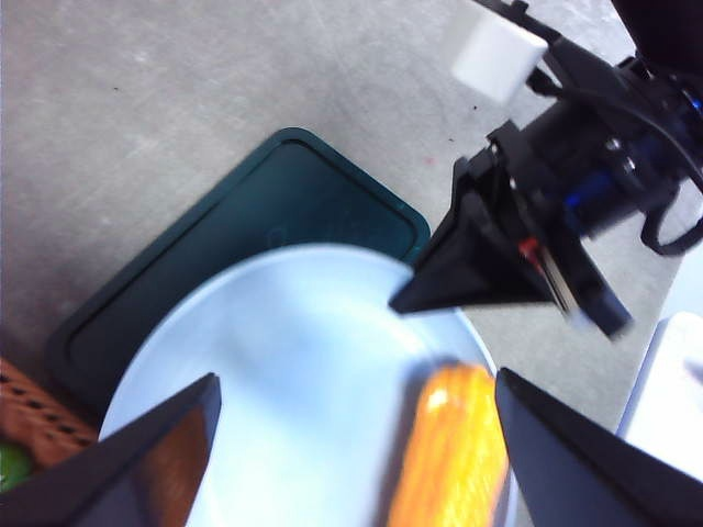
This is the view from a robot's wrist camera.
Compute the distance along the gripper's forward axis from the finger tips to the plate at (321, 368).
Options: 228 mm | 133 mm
133 mm
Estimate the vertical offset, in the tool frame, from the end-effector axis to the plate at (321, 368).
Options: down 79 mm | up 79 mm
down 79 mm
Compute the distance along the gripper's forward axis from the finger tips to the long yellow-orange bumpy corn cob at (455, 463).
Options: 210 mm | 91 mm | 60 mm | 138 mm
91 mm
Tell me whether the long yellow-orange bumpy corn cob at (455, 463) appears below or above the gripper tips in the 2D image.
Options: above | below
below
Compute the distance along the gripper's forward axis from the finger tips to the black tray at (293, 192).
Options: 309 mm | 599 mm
309 mm
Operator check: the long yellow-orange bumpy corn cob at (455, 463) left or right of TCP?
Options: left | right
right
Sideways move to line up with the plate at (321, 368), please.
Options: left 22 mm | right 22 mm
left 22 mm
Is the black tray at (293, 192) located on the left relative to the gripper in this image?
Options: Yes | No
Yes
